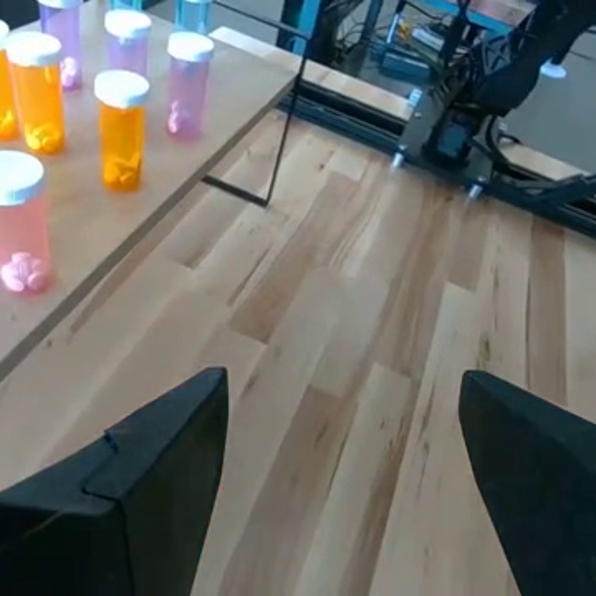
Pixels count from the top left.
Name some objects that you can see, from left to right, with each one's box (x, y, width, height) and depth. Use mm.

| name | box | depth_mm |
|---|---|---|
| orange pill bottle | [7, 31, 59, 123] | 271 |
| orange pill bottle | [94, 70, 55, 120] | 264 |
| pink pill bottle | [104, 10, 48, 66] | 318 |
| pink pill bottle | [167, 31, 47, 108] | 316 |

